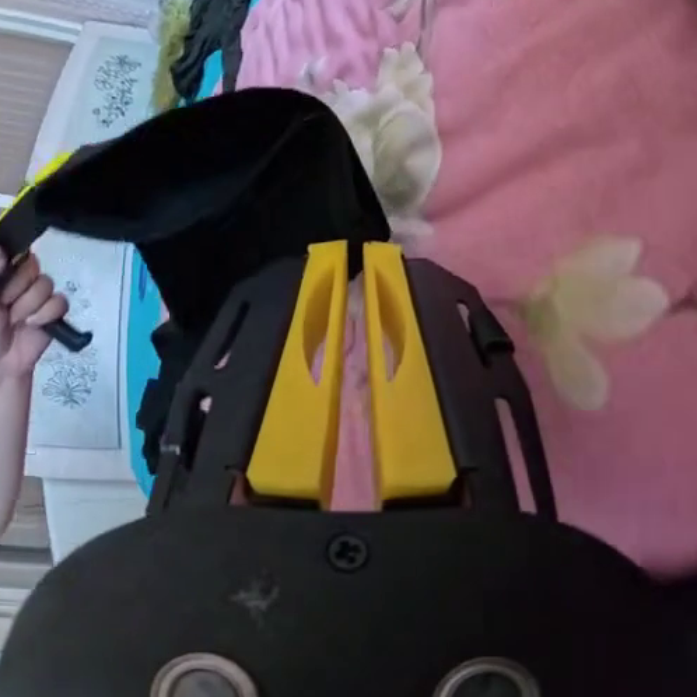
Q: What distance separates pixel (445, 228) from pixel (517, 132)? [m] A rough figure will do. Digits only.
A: 0.06
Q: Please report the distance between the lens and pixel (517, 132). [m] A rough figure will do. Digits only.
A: 0.16
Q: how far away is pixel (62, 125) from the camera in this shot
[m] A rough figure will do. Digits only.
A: 1.31
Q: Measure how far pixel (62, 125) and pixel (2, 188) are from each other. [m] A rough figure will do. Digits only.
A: 0.40
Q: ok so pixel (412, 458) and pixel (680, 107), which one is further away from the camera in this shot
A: pixel (680, 107)
